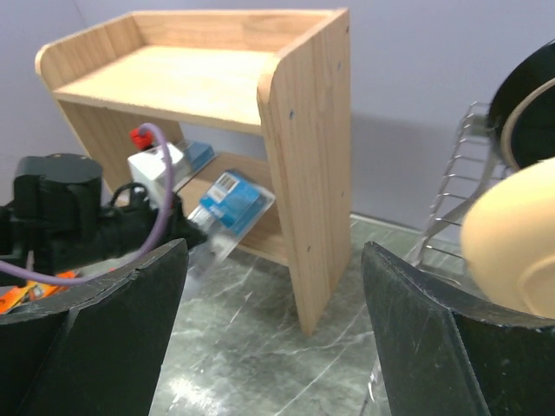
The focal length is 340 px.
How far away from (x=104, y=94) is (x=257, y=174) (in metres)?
0.280

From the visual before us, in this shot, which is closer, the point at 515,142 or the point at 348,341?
the point at 515,142

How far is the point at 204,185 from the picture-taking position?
0.633m

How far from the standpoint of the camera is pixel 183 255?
14.4 cm

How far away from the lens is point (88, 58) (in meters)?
0.530

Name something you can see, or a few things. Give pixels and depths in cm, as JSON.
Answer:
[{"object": "shelf", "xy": [303, 130], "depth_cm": 38.6}]

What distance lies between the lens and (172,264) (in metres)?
0.130

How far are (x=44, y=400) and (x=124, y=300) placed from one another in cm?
2.9

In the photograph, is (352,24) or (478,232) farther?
(352,24)

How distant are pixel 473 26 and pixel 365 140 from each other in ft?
0.882

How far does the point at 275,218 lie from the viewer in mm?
543

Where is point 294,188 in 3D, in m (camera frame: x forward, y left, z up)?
(0.402, -0.012, 0.020)

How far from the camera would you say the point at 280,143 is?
0.348 meters

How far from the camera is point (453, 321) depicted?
0.067 meters

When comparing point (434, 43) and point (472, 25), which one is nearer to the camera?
point (472, 25)

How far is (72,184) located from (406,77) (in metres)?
0.515

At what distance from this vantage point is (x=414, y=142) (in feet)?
2.103

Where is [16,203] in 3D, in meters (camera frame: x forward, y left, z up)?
(0.295, 0.235, 0.002)
